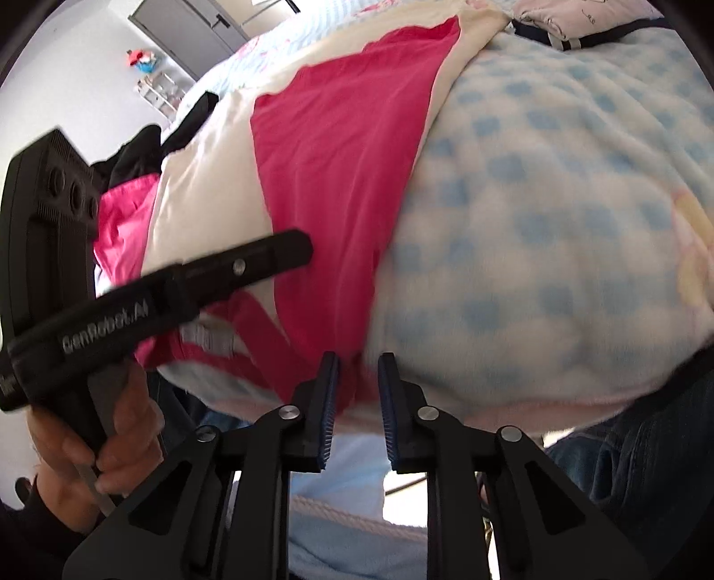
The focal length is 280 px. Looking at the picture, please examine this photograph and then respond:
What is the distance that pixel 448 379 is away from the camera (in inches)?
3.88

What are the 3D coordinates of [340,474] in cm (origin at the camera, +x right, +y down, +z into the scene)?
(-1.6, 18.1, 22.6)

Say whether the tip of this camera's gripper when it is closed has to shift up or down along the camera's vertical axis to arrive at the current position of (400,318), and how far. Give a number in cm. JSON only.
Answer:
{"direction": "up", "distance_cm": 2.5}

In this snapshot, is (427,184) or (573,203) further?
(427,184)

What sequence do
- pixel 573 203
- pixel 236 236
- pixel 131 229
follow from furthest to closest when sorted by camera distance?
pixel 131 229 → pixel 236 236 → pixel 573 203

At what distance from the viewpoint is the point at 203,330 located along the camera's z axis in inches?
5.97

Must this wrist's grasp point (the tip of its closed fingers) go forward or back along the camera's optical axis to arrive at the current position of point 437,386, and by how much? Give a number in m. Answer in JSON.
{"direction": "back", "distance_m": 0.026}

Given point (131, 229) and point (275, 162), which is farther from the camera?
point (131, 229)

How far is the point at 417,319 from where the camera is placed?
0.10m

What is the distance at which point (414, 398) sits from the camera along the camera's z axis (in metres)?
0.09

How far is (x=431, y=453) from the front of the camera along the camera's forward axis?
0.207ft

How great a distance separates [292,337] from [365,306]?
0.04m

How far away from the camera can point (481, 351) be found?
0.297ft

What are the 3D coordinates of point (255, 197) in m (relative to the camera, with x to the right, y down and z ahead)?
(-0.070, -0.063, 0.172)

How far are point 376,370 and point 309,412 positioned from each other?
0.05m

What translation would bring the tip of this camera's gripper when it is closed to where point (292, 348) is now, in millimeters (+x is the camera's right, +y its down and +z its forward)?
(-31, -9, -6)

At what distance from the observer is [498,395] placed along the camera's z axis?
9.0cm

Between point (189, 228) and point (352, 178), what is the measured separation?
0.563 ft

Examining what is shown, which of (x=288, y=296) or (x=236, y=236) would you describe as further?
(x=236, y=236)

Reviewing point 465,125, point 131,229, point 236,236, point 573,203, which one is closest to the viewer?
point 573,203

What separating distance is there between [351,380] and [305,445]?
56mm

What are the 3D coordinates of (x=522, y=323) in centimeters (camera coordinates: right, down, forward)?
(5.7, 1.2, 8.3)

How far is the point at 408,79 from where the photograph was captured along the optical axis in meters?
0.14

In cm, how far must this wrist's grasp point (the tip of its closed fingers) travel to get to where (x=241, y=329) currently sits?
6.3

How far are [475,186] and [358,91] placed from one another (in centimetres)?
12.7

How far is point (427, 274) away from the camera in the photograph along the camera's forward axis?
0.11 m

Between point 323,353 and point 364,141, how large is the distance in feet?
0.36
